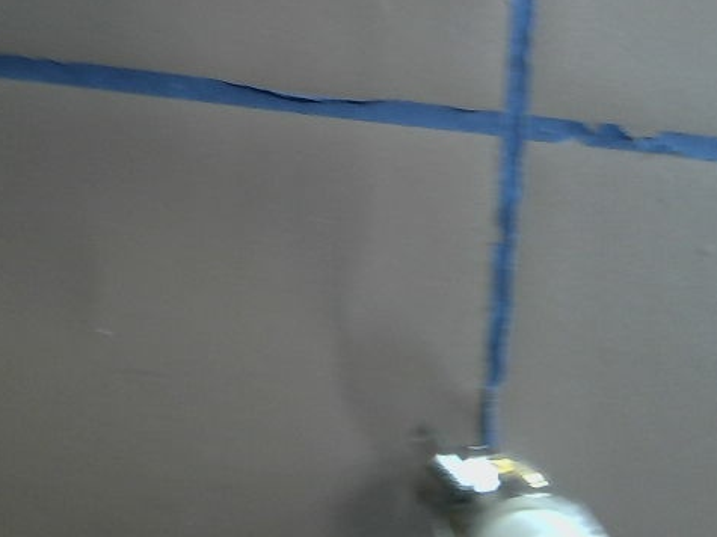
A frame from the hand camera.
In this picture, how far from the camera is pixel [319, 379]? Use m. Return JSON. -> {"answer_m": 0.281}
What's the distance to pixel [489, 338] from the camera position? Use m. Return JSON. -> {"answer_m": 0.284}
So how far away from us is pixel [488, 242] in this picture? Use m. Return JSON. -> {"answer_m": 0.285}
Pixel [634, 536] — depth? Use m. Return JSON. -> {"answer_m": 0.285}
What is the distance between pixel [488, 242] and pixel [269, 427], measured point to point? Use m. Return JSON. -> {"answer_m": 0.115}
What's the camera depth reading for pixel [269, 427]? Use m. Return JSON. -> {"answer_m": 0.280}
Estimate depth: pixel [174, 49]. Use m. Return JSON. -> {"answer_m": 0.281}
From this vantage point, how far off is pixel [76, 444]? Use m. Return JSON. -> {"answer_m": 0.276}
